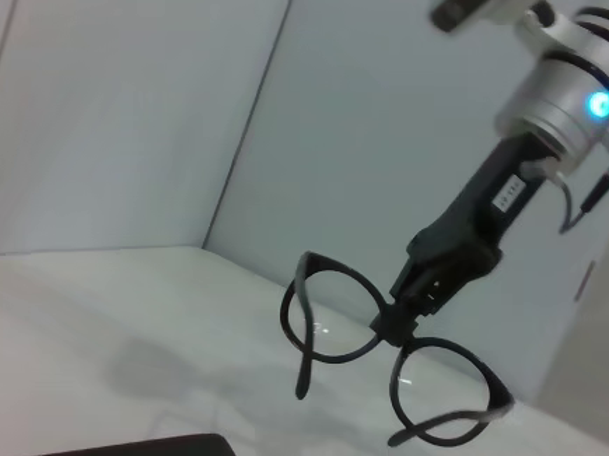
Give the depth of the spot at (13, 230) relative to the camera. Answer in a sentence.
I'd say 664 mm.
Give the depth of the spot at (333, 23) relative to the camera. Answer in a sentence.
I'd say 903 mm.
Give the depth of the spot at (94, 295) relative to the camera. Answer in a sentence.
I'd say 662 mm.
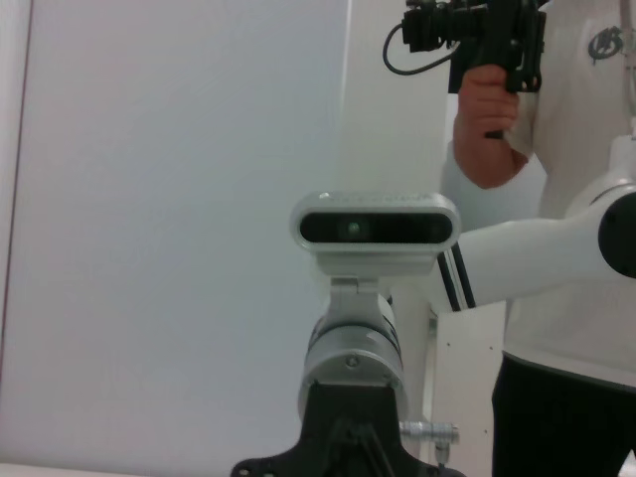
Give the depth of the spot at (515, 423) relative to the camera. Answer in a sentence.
I'd say 915 mm.
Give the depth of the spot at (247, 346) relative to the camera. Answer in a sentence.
I'd say 747 mm.
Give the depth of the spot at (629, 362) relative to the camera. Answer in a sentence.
I'd say 773 mm.
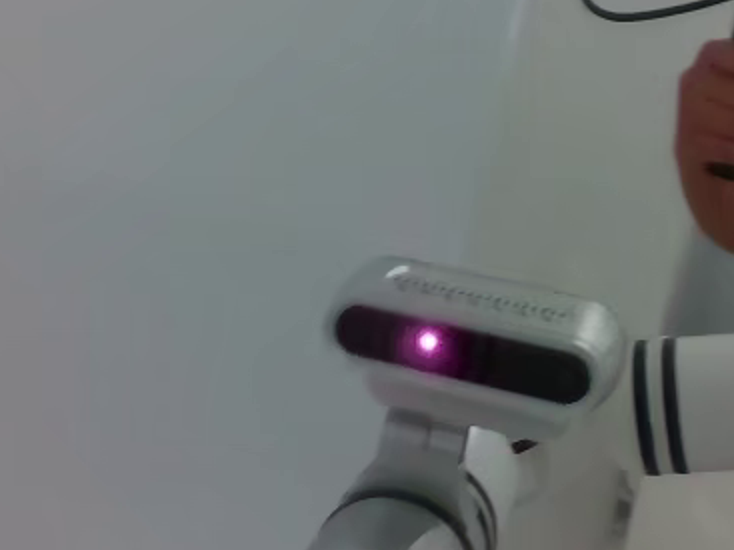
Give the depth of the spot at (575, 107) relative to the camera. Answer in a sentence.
I'd say 1690 mm.
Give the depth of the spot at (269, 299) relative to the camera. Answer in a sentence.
I'd say 787 mm.
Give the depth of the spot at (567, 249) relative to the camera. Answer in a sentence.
I'd say 1706 mm.
